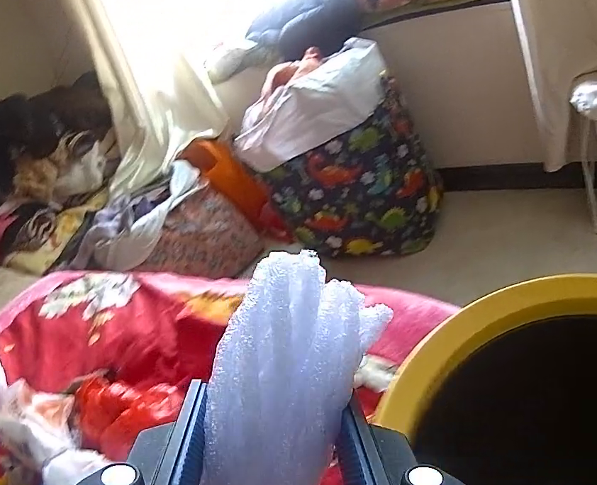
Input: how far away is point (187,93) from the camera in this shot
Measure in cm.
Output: 176 centimeters.
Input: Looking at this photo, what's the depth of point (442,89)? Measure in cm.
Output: 134 centimeters.
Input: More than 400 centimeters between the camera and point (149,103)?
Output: No.
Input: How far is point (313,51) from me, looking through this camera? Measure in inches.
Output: 52 inches.
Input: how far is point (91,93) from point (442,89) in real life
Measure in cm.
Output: 158 centimeters.
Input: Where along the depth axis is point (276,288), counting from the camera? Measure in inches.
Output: 4 inches.
